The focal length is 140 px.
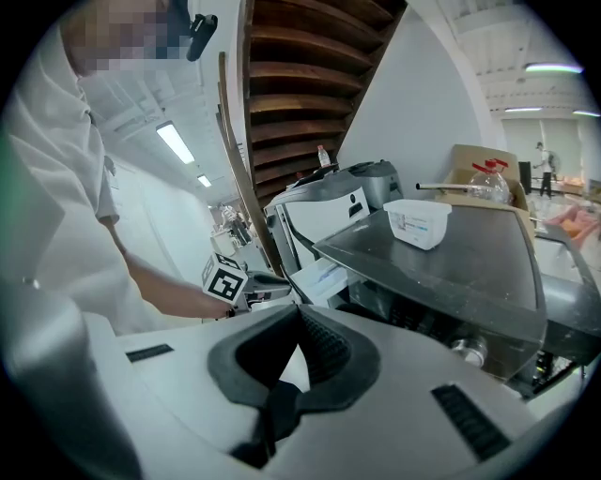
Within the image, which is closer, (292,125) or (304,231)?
(304,231)

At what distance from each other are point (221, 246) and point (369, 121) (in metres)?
4.467

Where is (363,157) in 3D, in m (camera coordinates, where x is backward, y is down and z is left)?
(-1.496, -0.970, -0.751)

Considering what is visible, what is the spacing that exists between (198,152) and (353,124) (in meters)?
2.853

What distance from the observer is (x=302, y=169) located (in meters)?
1.795

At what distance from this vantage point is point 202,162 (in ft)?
8.897

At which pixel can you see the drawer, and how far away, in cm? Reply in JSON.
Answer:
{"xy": [319, 277], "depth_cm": 42.1}

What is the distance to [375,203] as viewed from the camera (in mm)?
1119

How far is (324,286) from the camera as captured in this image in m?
0.377

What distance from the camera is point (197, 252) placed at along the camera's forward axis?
270.6 cm

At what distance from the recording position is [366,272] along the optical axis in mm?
286

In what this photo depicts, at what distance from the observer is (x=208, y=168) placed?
3144 mm

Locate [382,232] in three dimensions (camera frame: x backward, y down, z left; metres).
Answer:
(-0.430, -0.021, -0.267)

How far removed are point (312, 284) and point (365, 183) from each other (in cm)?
104.9

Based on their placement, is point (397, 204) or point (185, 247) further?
point (185, 247)

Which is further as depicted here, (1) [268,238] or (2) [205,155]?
(2) [205,155]

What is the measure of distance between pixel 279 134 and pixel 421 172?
1410mm

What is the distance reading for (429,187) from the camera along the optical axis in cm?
58.2
